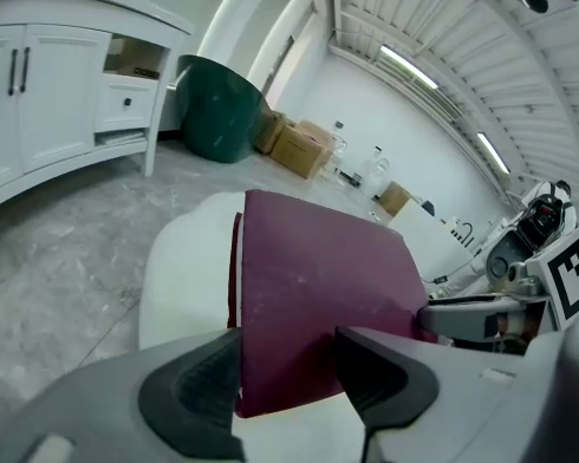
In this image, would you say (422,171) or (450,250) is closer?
(450,250)

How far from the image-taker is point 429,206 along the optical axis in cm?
328.3

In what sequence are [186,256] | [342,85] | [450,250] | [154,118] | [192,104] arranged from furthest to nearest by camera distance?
[342,85] > [450,250] > [192,104] > [154,118] > [186,256]

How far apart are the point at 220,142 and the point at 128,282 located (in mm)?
1090

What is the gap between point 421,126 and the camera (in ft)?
10.266

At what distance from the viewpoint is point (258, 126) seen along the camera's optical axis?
1.385 meters

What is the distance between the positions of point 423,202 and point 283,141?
3535 millimetres

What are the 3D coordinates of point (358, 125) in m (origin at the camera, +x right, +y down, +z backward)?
(1.480, -2.320, -3.490)

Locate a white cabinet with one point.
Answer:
(20, 98)

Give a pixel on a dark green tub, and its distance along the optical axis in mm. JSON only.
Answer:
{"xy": [220, 108], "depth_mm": 957}

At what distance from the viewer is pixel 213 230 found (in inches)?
16.70

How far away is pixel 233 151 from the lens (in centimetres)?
129.1

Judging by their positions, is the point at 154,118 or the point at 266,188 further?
the point at 266,188

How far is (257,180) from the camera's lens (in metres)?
1.374

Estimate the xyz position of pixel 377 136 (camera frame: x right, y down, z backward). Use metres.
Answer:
(1.903, -2.112, -3.485)

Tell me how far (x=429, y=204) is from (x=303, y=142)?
10.427ft

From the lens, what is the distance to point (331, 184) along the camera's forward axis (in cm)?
258.3

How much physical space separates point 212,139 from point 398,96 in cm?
405.0

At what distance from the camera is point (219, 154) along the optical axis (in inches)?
48.92
